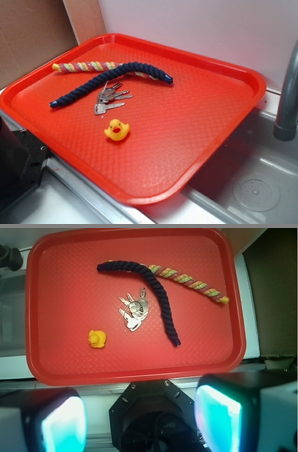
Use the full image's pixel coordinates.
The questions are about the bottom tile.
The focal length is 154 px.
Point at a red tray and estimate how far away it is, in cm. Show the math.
Pixel: (56, 363)
Edge pixels: (25, 310), (239, 296)
Size in the image = √((239 − 25)² + (310 − 296)²) = 214 px
True size ≈ 39.9 cm
Depth = focal length × true size ÷ size in the image = 154 × 39.9 ÷ 214 = 28.7 cm
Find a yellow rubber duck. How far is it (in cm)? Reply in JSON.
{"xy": [97, 339], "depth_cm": 26.6}
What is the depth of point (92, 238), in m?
0.291
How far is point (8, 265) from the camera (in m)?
0.276
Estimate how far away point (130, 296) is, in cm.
28.7
